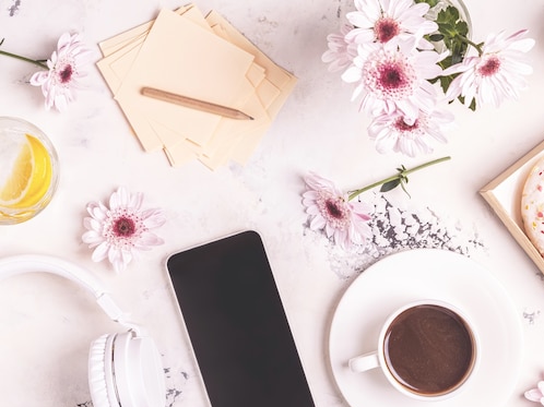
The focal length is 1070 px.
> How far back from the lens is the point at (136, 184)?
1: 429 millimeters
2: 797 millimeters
2
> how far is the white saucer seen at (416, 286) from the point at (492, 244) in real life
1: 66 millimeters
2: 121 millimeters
1
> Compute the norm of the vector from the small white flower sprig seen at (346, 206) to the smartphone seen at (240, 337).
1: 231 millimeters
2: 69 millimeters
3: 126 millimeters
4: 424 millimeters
3
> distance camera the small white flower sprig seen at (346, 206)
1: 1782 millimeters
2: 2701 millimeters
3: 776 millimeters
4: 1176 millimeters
3
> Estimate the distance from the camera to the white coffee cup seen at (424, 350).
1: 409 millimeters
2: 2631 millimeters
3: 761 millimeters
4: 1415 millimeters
3
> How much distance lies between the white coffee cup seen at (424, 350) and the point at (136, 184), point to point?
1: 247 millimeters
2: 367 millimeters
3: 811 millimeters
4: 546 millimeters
1
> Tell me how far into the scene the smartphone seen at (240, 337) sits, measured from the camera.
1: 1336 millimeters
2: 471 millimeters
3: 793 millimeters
3
